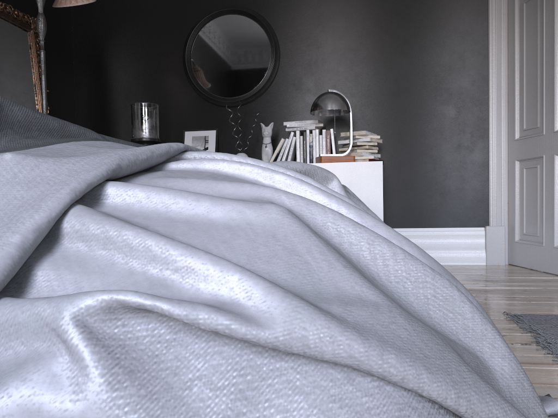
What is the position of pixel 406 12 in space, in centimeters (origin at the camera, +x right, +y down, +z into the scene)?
(112, -181, 425)

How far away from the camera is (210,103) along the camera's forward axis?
4.56 metres

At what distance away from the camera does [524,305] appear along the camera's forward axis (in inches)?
104

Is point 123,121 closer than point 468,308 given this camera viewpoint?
No

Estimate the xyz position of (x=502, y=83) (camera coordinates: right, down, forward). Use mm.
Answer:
(1912, -1164, 4141)

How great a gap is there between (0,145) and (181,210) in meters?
0.50

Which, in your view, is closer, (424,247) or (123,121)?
(424,247)

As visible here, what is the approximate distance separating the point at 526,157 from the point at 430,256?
361 cm

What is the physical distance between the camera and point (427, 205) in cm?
429

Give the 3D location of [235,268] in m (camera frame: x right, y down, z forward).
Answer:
(-0.05, 0.05, 0.51)

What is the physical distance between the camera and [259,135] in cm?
450

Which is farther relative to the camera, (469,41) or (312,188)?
(469,41)

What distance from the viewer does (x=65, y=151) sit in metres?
0.80

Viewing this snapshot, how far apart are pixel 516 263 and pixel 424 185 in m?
1.01

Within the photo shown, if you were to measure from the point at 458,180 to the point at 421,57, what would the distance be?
113 centimetres

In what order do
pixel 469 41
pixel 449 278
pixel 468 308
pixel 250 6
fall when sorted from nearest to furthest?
pixel 468 308, pixel 449 278, pixel 469 41, pixel 250 6

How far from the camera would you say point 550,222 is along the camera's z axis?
364 centimetres

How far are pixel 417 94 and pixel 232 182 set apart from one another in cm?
392

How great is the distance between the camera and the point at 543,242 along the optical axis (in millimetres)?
3722

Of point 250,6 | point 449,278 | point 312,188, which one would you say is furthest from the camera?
point 250,6

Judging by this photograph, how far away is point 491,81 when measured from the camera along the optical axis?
4.14 meters

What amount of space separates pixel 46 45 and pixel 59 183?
4398mm

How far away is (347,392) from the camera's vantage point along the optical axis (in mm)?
488
